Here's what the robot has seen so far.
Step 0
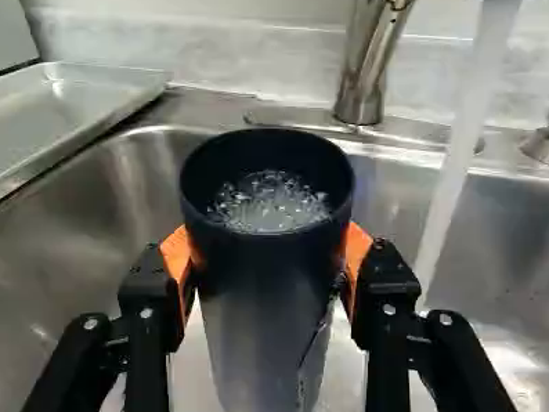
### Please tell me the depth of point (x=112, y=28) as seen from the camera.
45.4 centimetres

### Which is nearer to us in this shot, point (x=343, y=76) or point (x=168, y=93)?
point (x=343, y=76)

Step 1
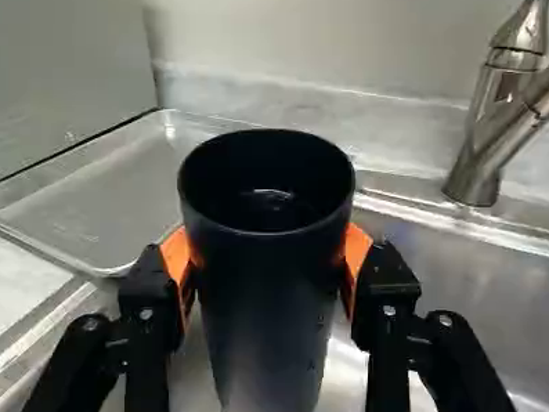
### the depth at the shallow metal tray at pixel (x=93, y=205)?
38.3 centimetres

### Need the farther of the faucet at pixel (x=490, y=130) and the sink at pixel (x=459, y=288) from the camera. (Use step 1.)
the sink

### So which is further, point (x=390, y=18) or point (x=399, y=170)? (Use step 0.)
point (x=399, y=170)

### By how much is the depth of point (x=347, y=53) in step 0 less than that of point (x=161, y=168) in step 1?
14.7 centimetres

